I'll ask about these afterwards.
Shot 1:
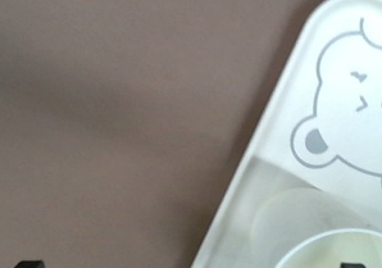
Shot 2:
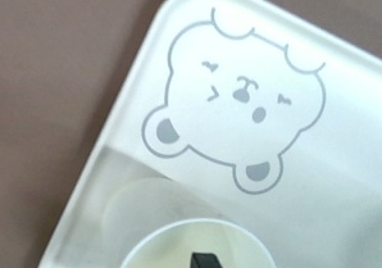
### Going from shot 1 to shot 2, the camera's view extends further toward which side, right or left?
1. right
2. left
1

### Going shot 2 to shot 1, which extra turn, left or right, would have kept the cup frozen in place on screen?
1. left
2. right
2

